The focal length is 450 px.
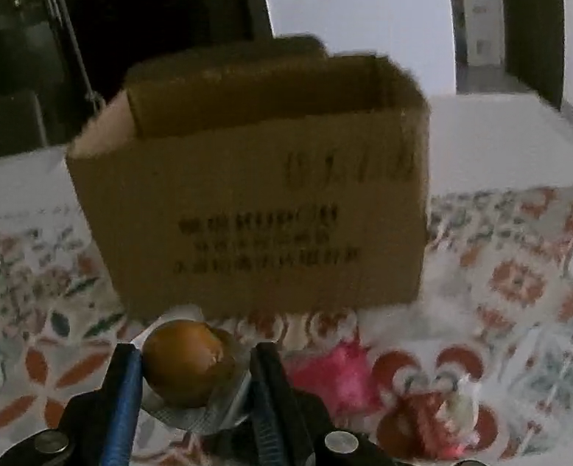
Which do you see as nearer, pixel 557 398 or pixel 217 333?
pixel 217 333

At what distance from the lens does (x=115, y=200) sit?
0.921ft

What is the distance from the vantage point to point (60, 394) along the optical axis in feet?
0.951

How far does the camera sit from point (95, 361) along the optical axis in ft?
1.035

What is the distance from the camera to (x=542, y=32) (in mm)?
2470

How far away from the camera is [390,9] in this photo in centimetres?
129.9

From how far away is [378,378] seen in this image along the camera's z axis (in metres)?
0.283

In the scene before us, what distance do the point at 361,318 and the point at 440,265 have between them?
0.090 meters

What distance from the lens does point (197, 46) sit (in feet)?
5.061

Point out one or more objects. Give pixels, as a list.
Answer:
- clear wrapper (188, 363)

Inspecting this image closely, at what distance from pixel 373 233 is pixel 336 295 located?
2.36 inches

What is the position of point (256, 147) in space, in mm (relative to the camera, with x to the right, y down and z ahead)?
(-16, -49, 257)

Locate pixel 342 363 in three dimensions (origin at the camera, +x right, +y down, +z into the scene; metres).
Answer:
(0.036, 0.079, 0.269)

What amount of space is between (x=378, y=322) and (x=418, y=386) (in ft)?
0.209

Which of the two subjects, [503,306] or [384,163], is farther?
[503,306]

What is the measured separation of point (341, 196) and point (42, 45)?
1.681 meters

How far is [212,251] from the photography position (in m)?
0.303

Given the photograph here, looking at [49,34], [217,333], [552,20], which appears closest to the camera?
[217,333]
